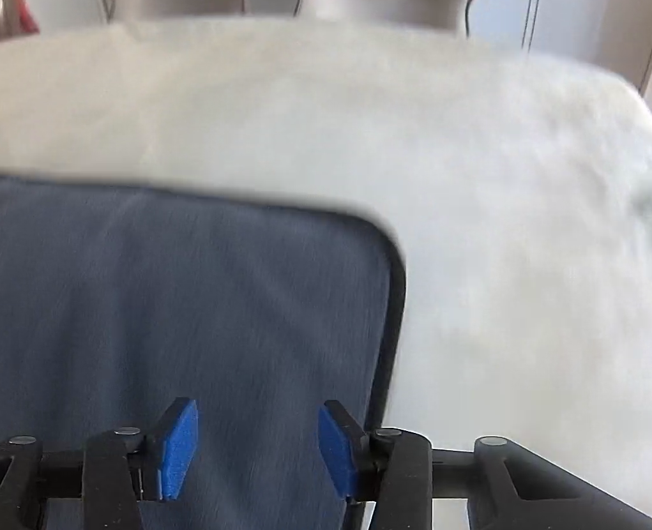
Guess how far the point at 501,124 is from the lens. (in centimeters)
around 37.6 cm
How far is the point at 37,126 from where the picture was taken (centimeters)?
around 38.8 cm
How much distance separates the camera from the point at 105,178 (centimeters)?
around 32.6 cm
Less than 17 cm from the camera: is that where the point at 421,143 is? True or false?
false
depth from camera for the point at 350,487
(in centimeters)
around 9.2 cm
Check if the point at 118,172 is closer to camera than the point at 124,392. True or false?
false
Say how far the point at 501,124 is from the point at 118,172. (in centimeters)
around 31.1 cm
